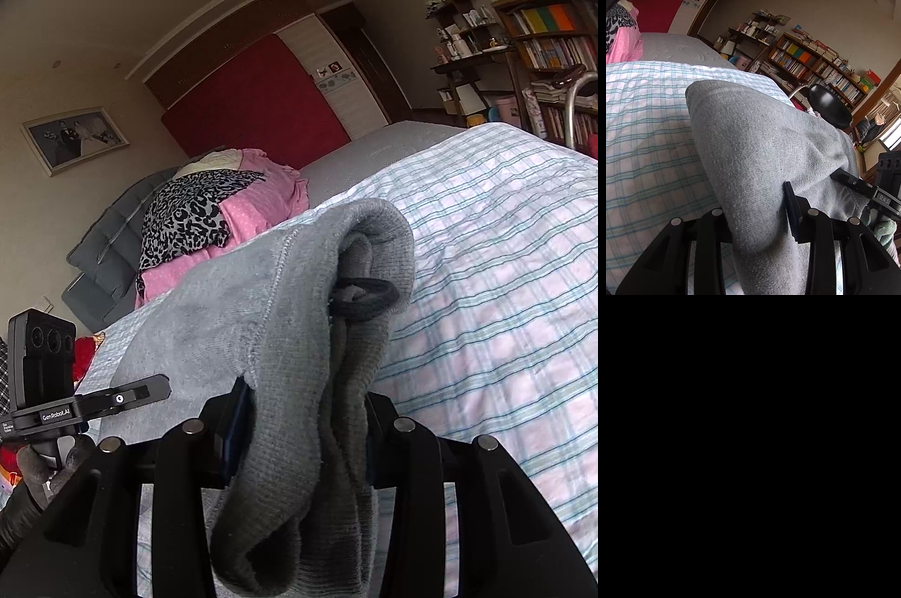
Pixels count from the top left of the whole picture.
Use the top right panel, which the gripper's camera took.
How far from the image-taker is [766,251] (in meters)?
0.065

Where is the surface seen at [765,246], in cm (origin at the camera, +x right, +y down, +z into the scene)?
(0.6, 5.7, 6.6)

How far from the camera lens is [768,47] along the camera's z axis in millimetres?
1909

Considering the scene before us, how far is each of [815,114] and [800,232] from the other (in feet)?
2.923

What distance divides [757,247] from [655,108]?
0.283 metres

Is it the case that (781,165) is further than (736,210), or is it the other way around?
(781,165)

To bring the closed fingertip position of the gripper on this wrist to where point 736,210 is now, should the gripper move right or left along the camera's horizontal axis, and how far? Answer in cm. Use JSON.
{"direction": "left", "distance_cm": 2.1}

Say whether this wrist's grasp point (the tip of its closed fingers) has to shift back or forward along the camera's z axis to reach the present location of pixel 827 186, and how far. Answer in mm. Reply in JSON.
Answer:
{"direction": "forward", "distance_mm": 31}

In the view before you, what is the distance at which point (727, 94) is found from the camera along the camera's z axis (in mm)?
123

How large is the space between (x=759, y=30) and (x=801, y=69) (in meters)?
1.332

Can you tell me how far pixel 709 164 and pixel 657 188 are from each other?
0.114m

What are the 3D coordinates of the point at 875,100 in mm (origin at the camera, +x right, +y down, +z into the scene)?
(1651, -660, 1284)

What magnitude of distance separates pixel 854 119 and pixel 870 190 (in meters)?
2.000

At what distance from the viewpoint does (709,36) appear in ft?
9.907

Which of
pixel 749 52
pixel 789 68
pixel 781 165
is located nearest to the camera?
pixel 781 165

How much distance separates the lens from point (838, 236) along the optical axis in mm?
56

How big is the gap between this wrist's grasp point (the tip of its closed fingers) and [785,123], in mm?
64

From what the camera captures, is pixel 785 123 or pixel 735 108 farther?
pixel 785 123

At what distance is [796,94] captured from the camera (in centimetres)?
187.5

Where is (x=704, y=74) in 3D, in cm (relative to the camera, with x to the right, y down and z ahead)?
(-15.2, -21.9, 36.3)

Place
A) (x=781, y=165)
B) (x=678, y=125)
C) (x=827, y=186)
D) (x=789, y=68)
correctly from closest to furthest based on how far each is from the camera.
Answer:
1. (x=781, y=165)
2. (x=827, y=186)
3. (x=678, y=125)
4. (x=789, y=68)

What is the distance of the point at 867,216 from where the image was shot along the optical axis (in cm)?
16.0

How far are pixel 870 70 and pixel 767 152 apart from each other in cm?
207.4

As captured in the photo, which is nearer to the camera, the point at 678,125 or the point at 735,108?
the point at 735,108

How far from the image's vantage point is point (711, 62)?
41.79 inches

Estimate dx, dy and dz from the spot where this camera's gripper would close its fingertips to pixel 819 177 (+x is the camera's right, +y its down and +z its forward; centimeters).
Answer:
(6.1, -0.5, 0.8)

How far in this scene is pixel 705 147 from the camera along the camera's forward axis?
0.323 ft
